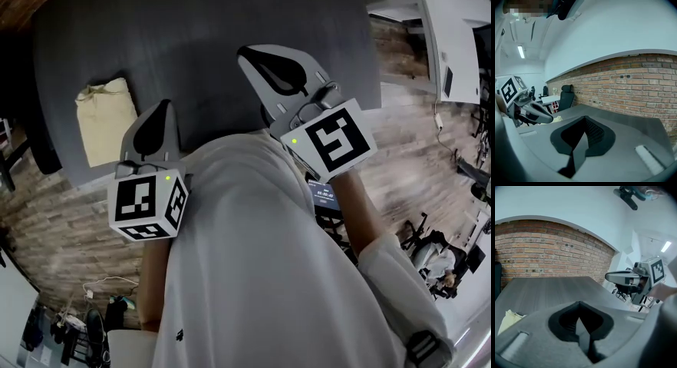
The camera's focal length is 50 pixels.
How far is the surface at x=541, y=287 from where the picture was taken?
Close to 0.357m.
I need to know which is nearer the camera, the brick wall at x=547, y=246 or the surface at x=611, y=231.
The brick wall at x=547, y=246.
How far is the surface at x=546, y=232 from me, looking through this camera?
Approximately 0.363m.
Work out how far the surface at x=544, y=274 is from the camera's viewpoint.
That's 0.562m.
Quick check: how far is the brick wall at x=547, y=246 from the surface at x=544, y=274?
Around 0.356m, point to point.
